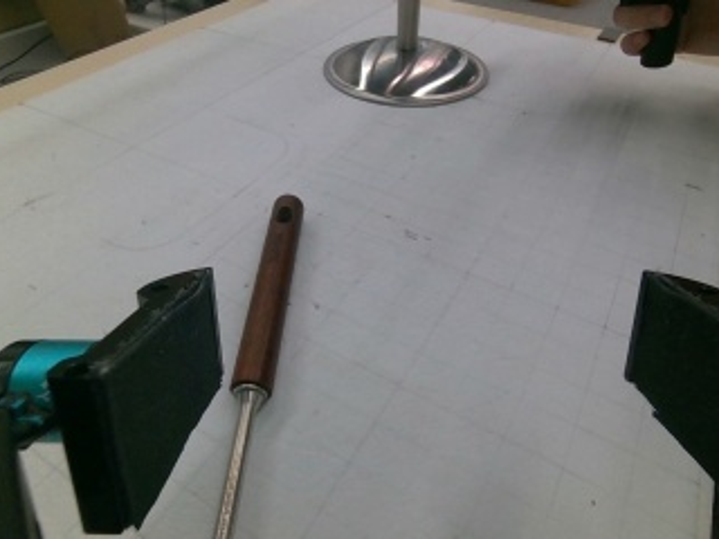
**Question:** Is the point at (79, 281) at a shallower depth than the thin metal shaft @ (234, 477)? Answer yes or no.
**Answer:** no

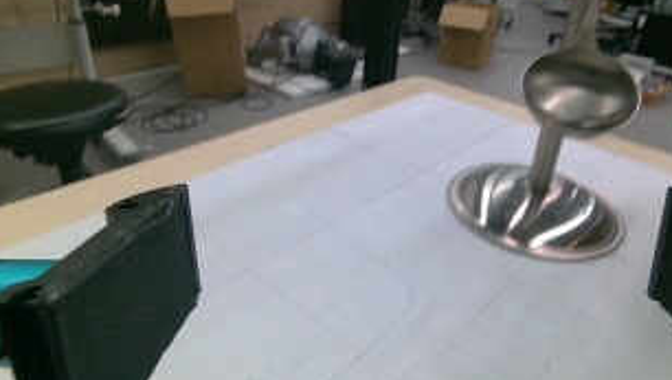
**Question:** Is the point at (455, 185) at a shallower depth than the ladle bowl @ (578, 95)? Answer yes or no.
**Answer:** no

